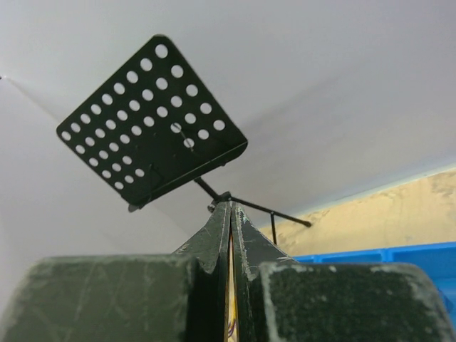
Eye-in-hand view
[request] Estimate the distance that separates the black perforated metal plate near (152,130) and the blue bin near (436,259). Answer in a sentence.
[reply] A string stretched from the black perforated metal plate near (152,130) to the blue bin near (436,259) would measure 627 millimeters.
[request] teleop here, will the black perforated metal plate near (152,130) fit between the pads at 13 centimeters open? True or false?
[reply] false
